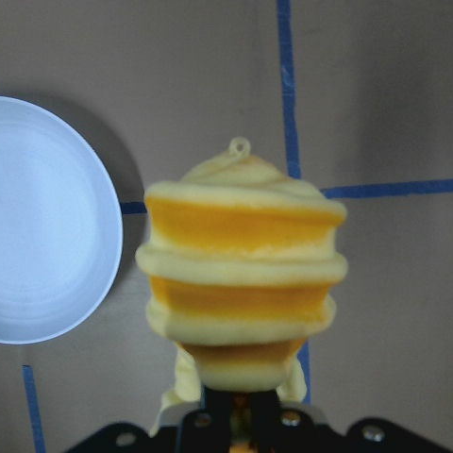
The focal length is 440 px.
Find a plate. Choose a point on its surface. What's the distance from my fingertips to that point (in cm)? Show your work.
Where the fingertips would meet: at (233, 384), depth ~ 16.0 cm
Plate: at (8, 219), depth ~ 37.4 cm
Ahead = object depth - fingertip depth = 37.4 - 16.0 = 21.4 cm
Right of the fingertips ~ -17.5 cm
Down from the fingertips ~ -6.4 cm
Straight-line distance = sqrt(ahead**2 + right**2 + down**2) = sqrt(21.4**2 + (-17.5)**2 + (-6.4)**2) = 28.4 cm
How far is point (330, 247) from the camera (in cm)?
12.8
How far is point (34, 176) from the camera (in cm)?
36.4
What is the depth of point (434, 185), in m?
0.332
